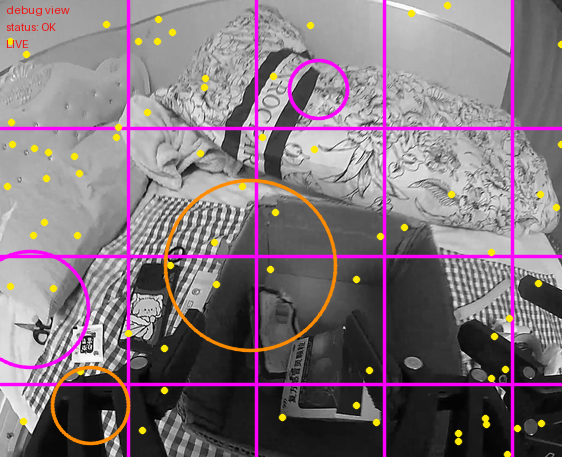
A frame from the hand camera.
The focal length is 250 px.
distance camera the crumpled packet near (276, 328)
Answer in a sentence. Judging by eye, the crumpled packet near (276, 328) is 28.4 centimeters from the camera.
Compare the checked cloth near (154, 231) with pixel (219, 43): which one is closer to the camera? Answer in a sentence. The nearer to the camera, of the checked cloth near (154, 231) and pixel (219, 43), is the checked cloth near (154, 231).
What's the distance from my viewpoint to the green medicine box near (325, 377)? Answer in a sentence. Relative to the camera, the green medicine box near (325, 377) sits at a depth of 19.5 centimeters.
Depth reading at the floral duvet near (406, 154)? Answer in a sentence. The floral duvet near (406, 154) appears at a camera distance of 45.4 centimeters.
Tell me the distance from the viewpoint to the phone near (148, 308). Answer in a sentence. The z-distance from the camera to the phone near (148, 308) is 34.3 centimeters.
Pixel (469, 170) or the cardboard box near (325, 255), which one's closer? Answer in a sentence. Measured from the camera, the closer of the cardboard box near (325, 255) and pixel (469, 170) is the cardboard box near (325, 255).
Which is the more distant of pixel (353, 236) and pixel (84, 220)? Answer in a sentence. Between pixel (353, 236) and pixel (84, 220), the more distant from the lens is pixel (84, 220).
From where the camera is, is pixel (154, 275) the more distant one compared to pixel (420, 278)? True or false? true
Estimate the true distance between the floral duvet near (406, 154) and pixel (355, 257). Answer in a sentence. A string stretched from the floral duvet near (406, 154) to pixel (355, 257) would measure 27.2 centimeters.
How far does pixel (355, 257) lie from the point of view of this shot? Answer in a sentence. Pixel (355, 257) appears at a camera distance of 34.4 centimeters.
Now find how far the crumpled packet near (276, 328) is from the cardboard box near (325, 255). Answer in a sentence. The 3D distance between the cardboard box near (325, 255) and the crumpled packet near (276, 328) comes to 12.7 centimeters.
